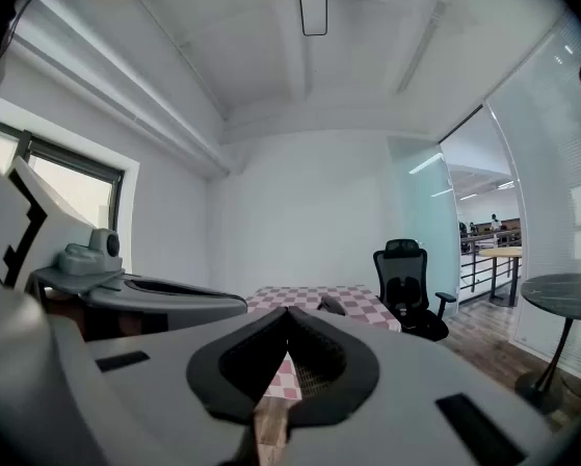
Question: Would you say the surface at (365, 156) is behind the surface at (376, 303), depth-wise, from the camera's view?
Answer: yes

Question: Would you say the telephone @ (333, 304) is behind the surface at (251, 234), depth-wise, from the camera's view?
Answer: no

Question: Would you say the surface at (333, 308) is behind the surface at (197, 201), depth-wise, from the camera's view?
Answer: no

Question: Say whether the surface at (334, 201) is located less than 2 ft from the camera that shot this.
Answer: no

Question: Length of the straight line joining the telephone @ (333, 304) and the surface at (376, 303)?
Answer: approximately 0.9 ft

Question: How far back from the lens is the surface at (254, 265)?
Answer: approximately 5.9 ft

